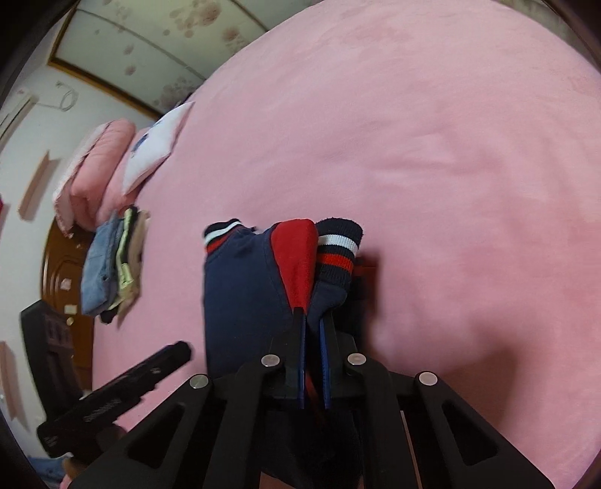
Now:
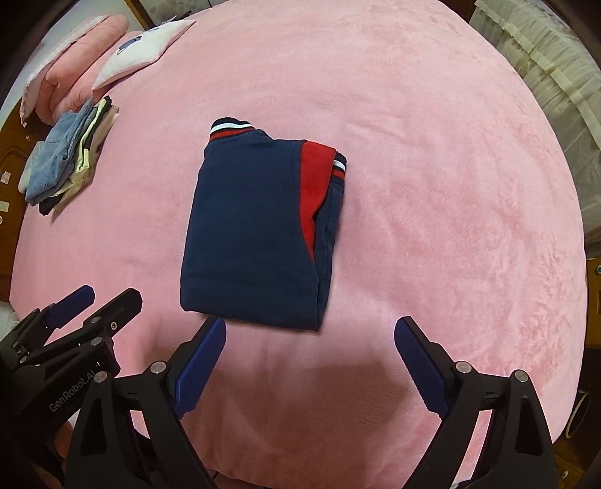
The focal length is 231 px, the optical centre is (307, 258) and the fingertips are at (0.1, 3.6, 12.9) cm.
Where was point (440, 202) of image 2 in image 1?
[539, 260]
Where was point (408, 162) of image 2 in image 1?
[475, 206]
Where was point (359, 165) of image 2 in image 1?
[408, 239]
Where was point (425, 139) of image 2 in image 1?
[486, 154]
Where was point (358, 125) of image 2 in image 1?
[387, 169]
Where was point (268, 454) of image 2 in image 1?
out of view
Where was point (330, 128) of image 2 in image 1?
[352, 189]
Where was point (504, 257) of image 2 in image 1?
out of view
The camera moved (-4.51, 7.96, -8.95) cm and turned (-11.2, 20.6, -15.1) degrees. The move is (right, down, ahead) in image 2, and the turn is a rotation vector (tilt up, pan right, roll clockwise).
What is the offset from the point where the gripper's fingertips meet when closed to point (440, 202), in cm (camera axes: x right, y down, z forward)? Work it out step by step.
Same point in image 1: (539, 260)
Lens distortion: too large to triangulate
Estimated depth ≈ 22.6 cm
Right of the camera ≈ 15.2 cm
Down from the camera ≈ -6.3 cm
From the fingertips = (right, down, depth) - fingertips = (15.2, -6.3, 22.6) - (0.1, 3.6, 12.9) = (15.1, -9.9, 9.7) cm
Between the fingers? no
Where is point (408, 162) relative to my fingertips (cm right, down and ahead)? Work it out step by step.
Same point in image 1: (475, 206)
Lens distortion: too large to triangulate
Estimated depth ≈ 23.8 cm
Right of the camera ≈ 11.9 cm
Down from the camera ≈ -11.4 cm
From the fingertips = (right, down, depth) - fingertips = (11.9, -11.4, 23.8) - (0.1, 3.6, 12.9) = (11.8, -15.0, 10.9) cm
Between the fingers? no
